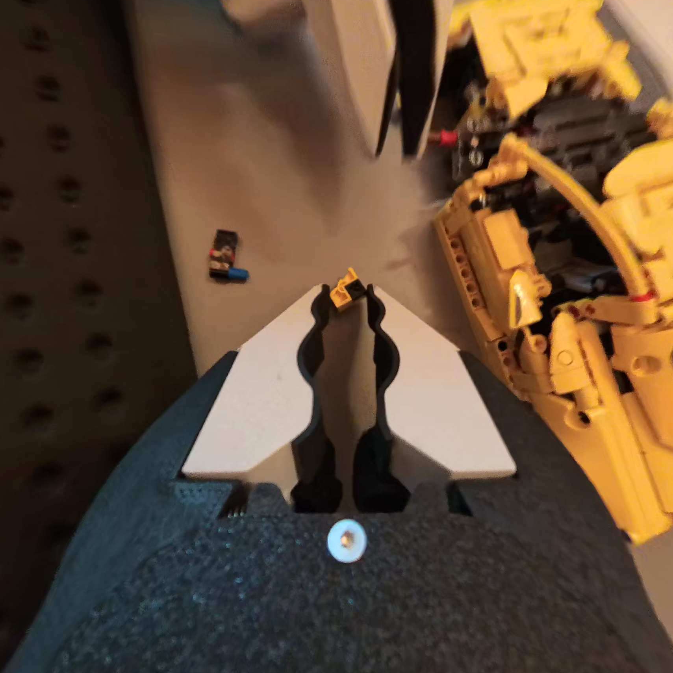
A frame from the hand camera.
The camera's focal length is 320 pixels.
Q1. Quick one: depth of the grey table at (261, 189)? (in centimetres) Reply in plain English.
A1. The grey table at (261, 189) sits 15.8 centimetres from the camera.

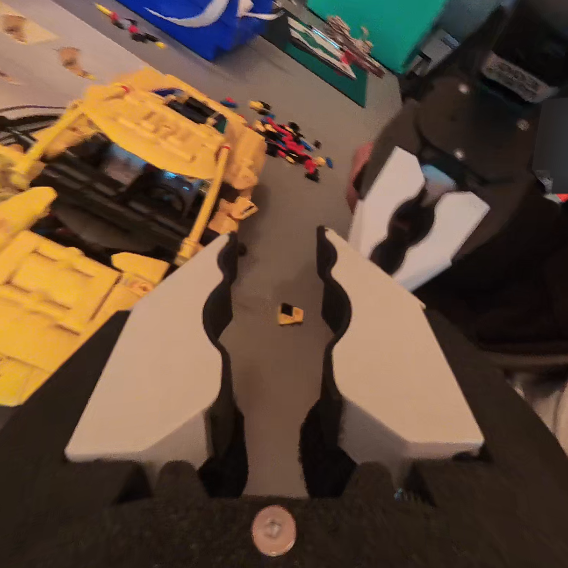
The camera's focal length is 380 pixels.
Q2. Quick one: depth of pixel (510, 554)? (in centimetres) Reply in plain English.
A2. Pixel (510, 554) sits 5.1 centimetres from the camera.

